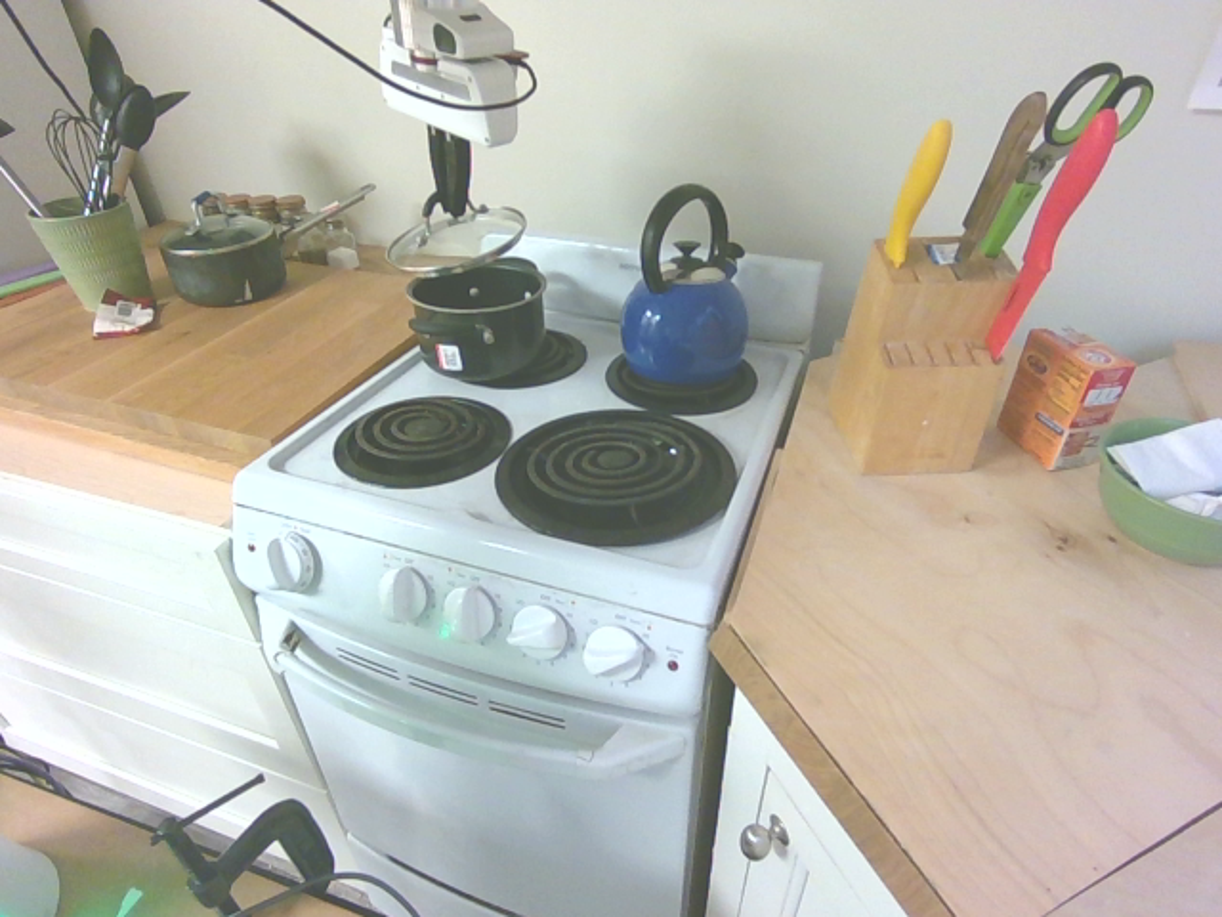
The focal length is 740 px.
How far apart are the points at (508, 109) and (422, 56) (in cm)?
10.1
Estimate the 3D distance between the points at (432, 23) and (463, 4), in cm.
3.8
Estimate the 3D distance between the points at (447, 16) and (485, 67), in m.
0.056
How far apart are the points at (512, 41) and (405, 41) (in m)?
0.104
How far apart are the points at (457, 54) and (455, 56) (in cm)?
0.3
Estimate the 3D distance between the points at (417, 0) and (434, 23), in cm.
2.7
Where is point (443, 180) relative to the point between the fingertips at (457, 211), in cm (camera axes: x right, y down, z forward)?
-0.9, -2.5, -2.8
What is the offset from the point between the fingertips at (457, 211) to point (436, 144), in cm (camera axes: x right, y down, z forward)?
-1.3, -5.7, -4.6
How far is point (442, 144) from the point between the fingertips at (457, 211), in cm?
7.6
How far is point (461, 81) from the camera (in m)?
0.714
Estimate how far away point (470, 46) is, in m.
0.672
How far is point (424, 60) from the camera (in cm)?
72.2
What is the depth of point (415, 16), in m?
0.685
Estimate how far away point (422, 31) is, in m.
0.689
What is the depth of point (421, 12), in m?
0.680
